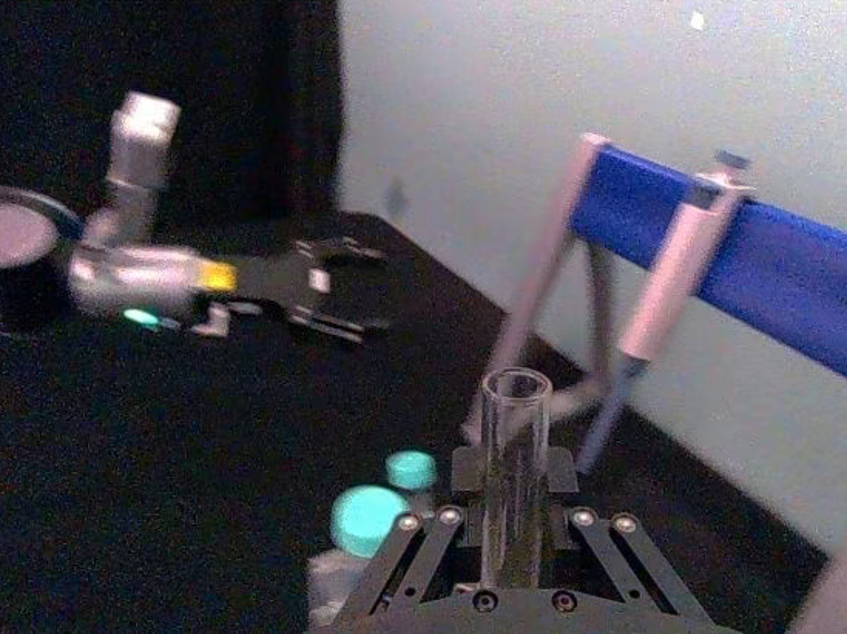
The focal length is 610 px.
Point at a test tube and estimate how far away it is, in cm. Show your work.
Location: (520, 497)
Opposite edges: (485, 477), (545, 477)
Size in pixels = 545 - 485 = 60 px
True size ≈ 1.4 cm
Distance from the camera = focal length × true size / size in pixels = 610 × 1.4 / 60 = 14.2 cm
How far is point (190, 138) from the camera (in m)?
0.967
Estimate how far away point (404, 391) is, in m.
0.590
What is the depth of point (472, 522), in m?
0.137
